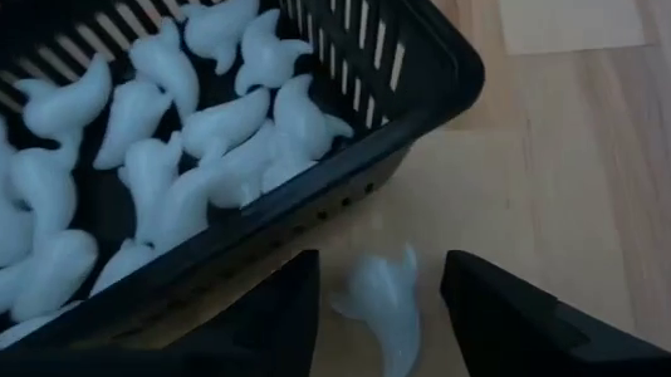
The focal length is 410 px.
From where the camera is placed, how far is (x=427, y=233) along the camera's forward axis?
0.353ft

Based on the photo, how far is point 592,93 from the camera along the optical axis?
114mm

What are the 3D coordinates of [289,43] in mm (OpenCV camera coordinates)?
(-14, -43, 123)

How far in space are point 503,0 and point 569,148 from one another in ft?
0.173

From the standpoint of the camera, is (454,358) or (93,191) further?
(93,191)

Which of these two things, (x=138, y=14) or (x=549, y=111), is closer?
(x=549, y=111)

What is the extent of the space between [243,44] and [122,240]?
0.067 meters

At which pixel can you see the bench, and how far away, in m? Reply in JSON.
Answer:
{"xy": [643, 207], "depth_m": 0.102}

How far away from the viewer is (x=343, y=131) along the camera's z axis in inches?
4.49

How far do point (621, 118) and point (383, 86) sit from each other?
69mm

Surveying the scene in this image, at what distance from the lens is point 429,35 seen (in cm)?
7.3

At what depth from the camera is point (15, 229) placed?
0.375ft

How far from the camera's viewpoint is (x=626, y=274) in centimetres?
9.8

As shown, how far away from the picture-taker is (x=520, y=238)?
0.104 meters

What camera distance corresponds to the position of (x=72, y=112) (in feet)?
0.404

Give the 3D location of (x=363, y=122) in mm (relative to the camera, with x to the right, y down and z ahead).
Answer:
(8, -18, 115)

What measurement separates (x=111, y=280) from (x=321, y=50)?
0.084 metres

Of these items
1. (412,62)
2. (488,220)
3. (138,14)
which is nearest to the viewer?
(412,62)

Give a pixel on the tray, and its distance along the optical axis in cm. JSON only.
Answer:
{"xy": [424, 107], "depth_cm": 6.9}
